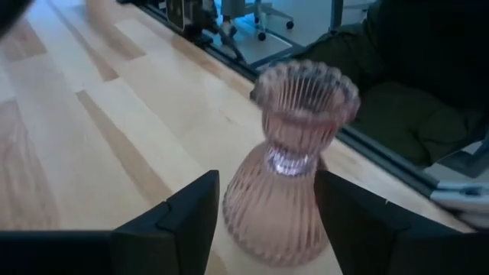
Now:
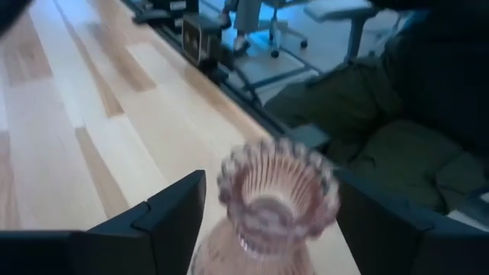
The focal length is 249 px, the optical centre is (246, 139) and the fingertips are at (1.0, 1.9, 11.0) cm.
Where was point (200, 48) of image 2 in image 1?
[184, 15]
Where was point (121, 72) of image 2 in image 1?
[111, 45]
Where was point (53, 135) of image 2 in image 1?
[56, 99]
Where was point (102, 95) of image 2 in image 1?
[96, 64]
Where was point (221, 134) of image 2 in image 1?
[213, 89]
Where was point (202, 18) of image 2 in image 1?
out of view
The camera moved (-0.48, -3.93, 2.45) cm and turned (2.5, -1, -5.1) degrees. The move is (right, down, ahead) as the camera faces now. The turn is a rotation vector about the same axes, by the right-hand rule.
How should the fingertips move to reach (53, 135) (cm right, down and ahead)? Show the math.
Same point in image 1: (56, 99)
Lens distortion: small
With the camera's turn undone = (56, 99) rotated by (-2.5, 1, 5.1) degrees = (68, 94)
Disparity in y = 94 - 135 = -41 px
Pixels from centre = 94 - 139 = -45 px
Depth = (focal length * move down - pixels from centre * move ahead) / disparity = (249 * (-3.93) - (-45) * 2.45) / (-41) = (-978.57 - (-110.25)) / (-41) = -868.32 / (-41) = 21.2 cm
Right of the camera: about -16.7 cm
Down from the camera: about -0.4 cm
From the fingertips = (right, down, depth) - fingertips = (-16.7, -0.4, 21.2) - (1.0, 1.9, 11.0) = (-17.7, -2.3, 10.2) cm
Would the fingertips close on that exact spot? no
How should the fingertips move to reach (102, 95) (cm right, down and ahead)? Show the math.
Same point in image 1: (96, 64)
Lens distortion: small
With the camera's turn undone = (96, 64) rotated by (-2.5, 1, 5.1) degrees = (110, 64)
Disparity in y = 64 - 95 = -31 px
Pixels from centre = 64 - 139 = -75 px
Depth = (focal length * move down - pixels from centre * move ahead) / disparity = (249 * (-3.93) - (-75) * 2.45) / (-31) = (-978.57 - (-183.75)) / (-31) = -794.82 / (-31) = 25.6 cm
Right of the camera: about -15.0 cm
Down from the camera: about -4.6 cm
From the fingertips = (right, down, depth) - fingertips = (-15.0, -4.6, 25.6) - (1.0, 1.9, 11.0) = (-16.0, -6.5, 14.6) cm
Would the fingertips close on that exact spot? no
